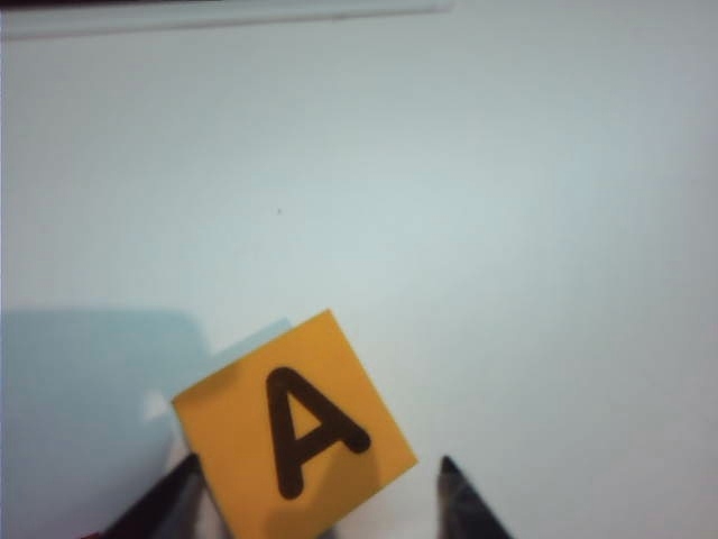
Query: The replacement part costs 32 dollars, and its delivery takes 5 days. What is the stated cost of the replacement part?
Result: 32 dollars.
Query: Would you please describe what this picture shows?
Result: The picture shows an orange, square-faced block bearing a dark letter A, with the blurred, dark tips of a gripper near the lower edge.
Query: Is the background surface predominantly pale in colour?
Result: Yes, it is pale.
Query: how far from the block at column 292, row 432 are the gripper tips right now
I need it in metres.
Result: 0.04 m
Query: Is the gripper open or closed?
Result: Open, with its fingers apart.
